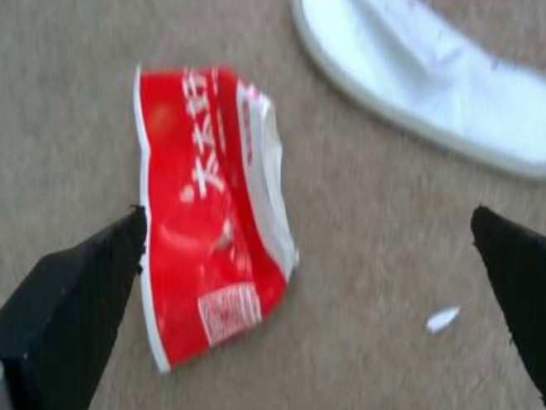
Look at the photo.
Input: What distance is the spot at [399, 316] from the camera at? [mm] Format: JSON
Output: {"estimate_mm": 290}
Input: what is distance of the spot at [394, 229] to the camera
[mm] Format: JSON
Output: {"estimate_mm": 310}
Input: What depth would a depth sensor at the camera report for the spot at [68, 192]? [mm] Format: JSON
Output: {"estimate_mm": 291}
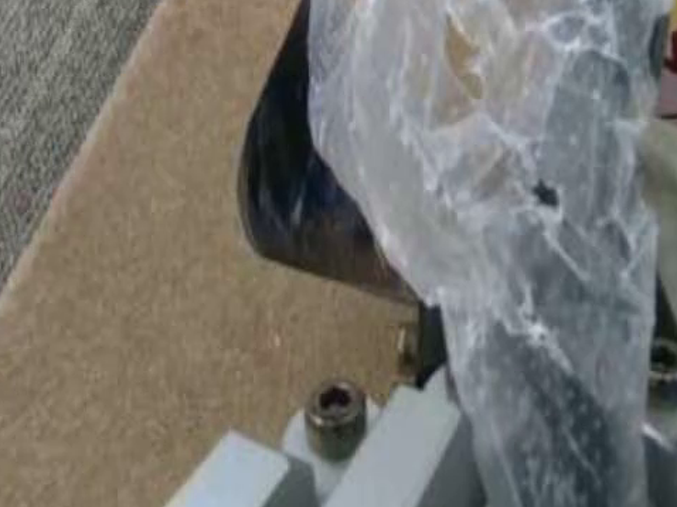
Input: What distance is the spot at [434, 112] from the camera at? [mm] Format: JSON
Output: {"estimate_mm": 108}
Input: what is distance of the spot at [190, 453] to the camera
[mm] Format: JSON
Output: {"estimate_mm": 404}
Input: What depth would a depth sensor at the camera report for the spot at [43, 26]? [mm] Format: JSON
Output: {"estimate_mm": 470}
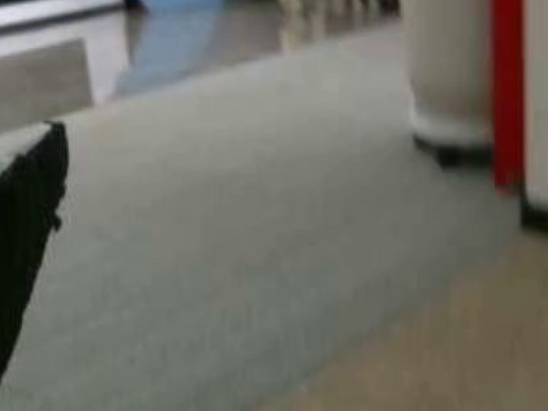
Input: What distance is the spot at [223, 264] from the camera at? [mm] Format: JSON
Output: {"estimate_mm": 1298}
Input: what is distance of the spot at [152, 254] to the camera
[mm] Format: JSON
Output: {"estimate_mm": 1378}
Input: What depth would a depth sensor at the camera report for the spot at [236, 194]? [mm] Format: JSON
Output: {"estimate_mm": 1628}
